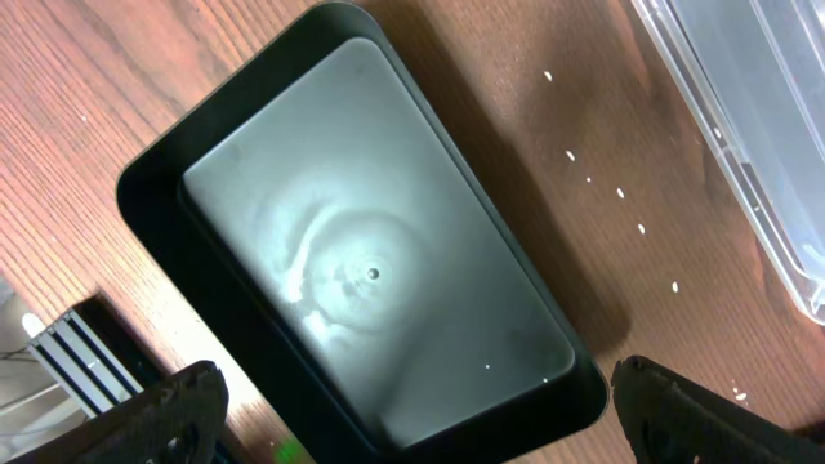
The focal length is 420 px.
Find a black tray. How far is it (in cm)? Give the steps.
Pixel: (454, 375)
Opposite edges: (233, 355), (485, 194)
Size in the image = sqrt((485 - 233)**2 + (355 - 194)**2) = 299 px
Physical size ~ 18.6 cm
Distance from the camera = focal length * physical size / size in the image = 420 * 18.6 / 299 = 26.1 cm
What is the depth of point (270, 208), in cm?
27.4
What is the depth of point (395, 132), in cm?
24.9
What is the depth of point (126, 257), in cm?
30.2
